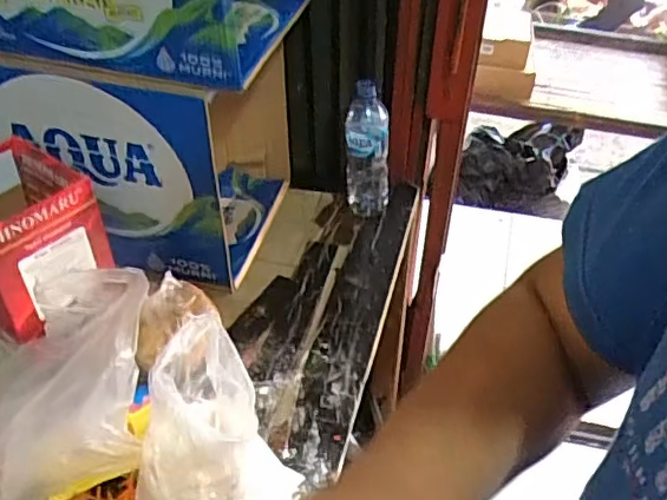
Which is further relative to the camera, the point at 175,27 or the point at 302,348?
the point at 302,348

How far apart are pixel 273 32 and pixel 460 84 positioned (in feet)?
1.154

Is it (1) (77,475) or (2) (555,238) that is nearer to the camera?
(1) (77,475)

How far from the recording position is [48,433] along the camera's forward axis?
27.73 inches

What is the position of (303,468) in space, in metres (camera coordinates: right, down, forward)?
(-0.032, 0.245, 0.756)

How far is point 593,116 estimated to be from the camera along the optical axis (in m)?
2.206

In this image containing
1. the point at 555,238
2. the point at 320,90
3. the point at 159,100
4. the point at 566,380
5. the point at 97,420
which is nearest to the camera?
the point at 566,380

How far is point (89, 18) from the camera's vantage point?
734mm

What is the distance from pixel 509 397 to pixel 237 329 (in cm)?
62.7

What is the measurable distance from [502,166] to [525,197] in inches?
5.79

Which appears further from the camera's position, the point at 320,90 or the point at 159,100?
the point at 320,90

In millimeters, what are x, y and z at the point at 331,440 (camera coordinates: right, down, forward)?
(-1, 221, 780)

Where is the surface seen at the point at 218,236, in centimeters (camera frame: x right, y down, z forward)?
(-15.0, -1.8, 89.9)

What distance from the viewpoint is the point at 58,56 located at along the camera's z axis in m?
0.776

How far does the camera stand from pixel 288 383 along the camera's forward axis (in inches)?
33.10

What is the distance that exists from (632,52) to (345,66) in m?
1.556

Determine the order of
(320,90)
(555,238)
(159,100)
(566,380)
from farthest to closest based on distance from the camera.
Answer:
(555,238) > (320,90) > (159,100) > (566,380)

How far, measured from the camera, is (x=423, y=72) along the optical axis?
1049 mm

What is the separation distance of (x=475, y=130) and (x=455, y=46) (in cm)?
152.2

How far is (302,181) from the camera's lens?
116.5 cm

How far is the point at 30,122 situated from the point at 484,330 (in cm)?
66.1

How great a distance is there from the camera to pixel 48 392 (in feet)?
2.397

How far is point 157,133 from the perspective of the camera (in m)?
0.790
